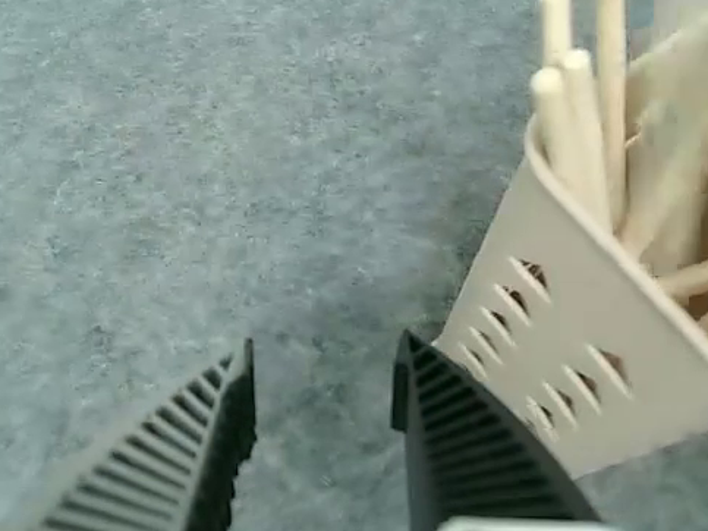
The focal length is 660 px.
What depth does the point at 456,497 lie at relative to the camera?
90 millimetres

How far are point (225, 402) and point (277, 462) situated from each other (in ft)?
0.494

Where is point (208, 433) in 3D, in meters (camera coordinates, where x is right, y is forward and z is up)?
(-0.022, 0.101, -0.025)

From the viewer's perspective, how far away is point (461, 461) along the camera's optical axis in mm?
97

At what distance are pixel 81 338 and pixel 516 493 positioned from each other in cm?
20.8

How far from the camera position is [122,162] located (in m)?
0.280

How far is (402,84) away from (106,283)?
0.524ft

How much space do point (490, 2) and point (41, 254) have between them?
240 millimetres

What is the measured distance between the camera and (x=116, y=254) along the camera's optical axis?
0.265 metres

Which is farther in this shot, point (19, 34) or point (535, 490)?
point (19, 34)

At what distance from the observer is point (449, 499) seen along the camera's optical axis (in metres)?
0.090

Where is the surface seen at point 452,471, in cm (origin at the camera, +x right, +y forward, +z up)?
(1.3, 9.5, -2.8)

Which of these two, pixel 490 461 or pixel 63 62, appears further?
pixel 63 62

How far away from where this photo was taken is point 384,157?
0.976 feet

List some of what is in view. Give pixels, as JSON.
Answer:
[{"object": "basket", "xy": [546, 330]}]

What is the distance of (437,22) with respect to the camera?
321 millimetres

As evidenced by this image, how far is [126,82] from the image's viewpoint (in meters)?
0.294
